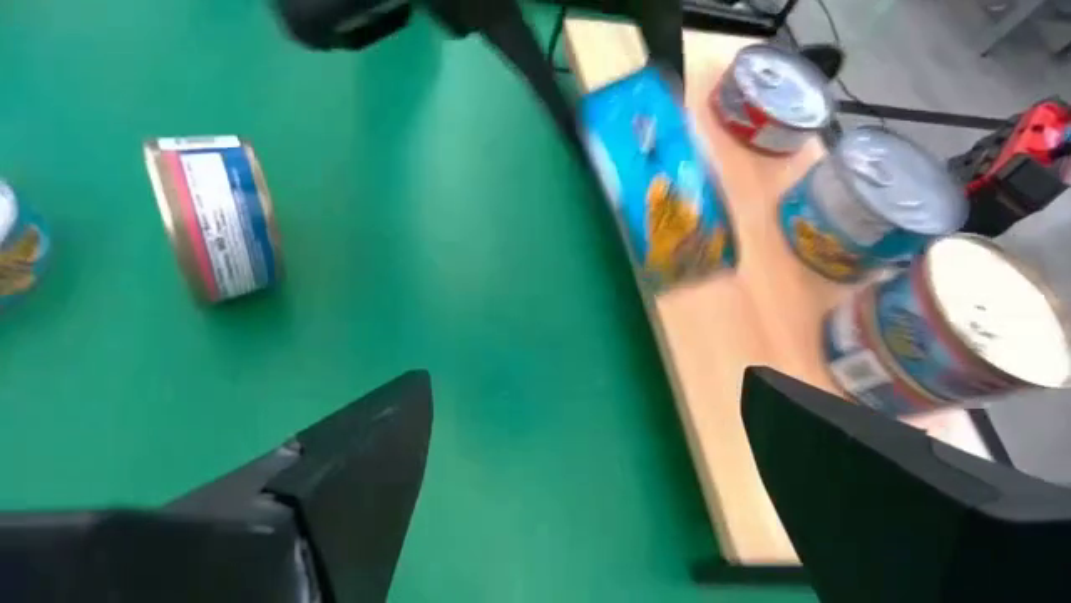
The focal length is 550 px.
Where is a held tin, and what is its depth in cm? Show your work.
Pixel: (656, 175)
Opposite edges: (616, 80), (698, 276)
Span in pixels = √((698 - 616)² + (276 - 80)²) = 212 px
Actual span ≈ 7.2 cm
Distance from the camera = focal length · actual span / span in pixels = 550 · 7.2 / 212 = 18.7 cm
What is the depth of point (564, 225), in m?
0.391
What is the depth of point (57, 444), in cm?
25.4
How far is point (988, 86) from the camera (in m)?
2.337
